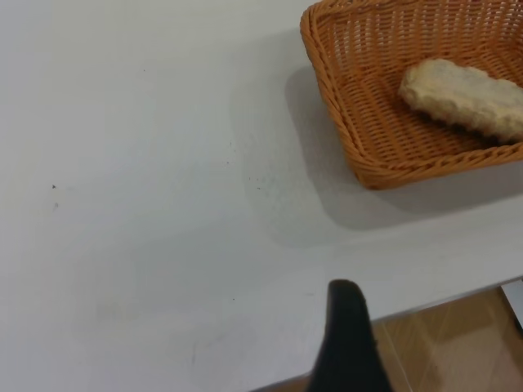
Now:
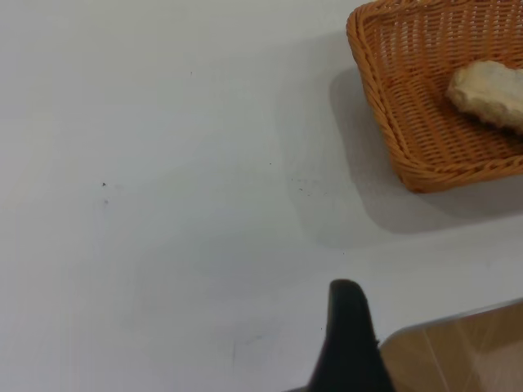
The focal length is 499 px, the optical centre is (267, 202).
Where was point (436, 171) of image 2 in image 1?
[390, 168]
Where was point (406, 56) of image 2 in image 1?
[359, 55]
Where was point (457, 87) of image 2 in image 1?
[408, 86]
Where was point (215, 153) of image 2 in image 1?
[170, 154]
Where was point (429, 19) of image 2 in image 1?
[381, 17]
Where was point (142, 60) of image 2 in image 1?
[92, 57]
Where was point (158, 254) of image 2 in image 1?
[113, 258]
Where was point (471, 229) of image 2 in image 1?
[425, 224]
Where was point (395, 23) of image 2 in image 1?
[347, 21]
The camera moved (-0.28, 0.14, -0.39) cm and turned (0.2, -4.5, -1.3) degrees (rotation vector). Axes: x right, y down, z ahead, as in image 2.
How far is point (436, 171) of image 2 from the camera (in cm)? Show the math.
Match in image 1: (390, 168)
Lens distortion: small
Corrected for the turn = (390, 168) rotated by (-0.2, 4.5, 1.3) degrees = (433, 172)
Shift in x = 433 - 436 = -3 px, too small to triangulate
Estimated depth: about 38.8 cm
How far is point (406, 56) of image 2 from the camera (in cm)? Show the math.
Match in image 1: (359, 55)
Lens distortion: small
Corrected for the turn = (359, 55) rotated by (-0.2, 4.5, 1.3) degrees = (403, 57)
Shift in x = 403 - 406 = -3 px, too small to triangulate
Estimated depth: about 51.4 cm
